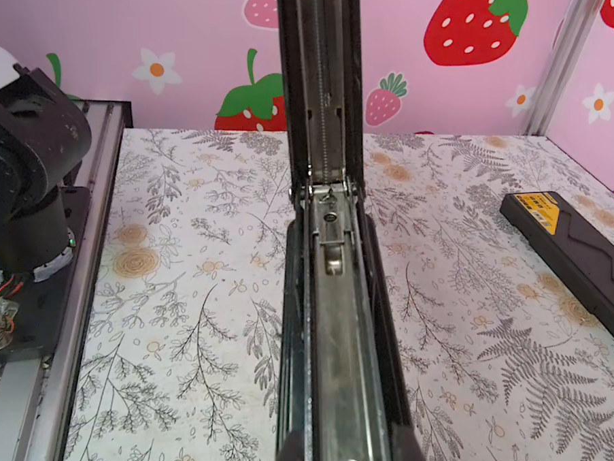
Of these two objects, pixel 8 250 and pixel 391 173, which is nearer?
pixel 8 250

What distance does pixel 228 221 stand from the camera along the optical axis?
51.3 centimetres

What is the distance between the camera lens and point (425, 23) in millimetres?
697

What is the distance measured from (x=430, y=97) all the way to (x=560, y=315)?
0.443m

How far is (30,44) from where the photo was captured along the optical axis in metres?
0.615

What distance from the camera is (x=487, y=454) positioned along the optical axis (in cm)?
34.0

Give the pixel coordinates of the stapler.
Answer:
[334, 338]

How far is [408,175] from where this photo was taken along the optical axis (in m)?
0.633

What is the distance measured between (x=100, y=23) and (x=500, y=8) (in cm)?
60.2

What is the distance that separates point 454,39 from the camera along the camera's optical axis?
28.38 inches

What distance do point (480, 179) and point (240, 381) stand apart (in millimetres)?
457

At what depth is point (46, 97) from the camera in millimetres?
363

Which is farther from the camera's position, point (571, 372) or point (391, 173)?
point (391, 173)

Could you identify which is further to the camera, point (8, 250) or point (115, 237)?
point (115, 237)

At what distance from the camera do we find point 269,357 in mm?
388

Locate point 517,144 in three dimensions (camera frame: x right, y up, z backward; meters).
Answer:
(0.371, 0.141, -0.756)

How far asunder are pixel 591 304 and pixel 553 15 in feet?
1.702

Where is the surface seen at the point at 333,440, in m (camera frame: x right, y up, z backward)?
(0.005, -0.034, -0.083)
